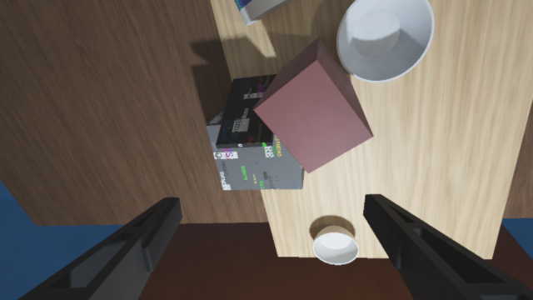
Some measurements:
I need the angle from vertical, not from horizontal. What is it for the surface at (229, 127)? About 26°
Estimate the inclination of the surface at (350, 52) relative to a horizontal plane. About 65°
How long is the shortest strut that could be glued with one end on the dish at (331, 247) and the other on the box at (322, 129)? About 20.7 cm
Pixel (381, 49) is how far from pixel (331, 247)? About 34.5 cm
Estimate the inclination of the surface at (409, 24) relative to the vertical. About 25°
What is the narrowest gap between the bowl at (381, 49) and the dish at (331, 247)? About 25.3 cm
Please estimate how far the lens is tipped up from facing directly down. About 30°
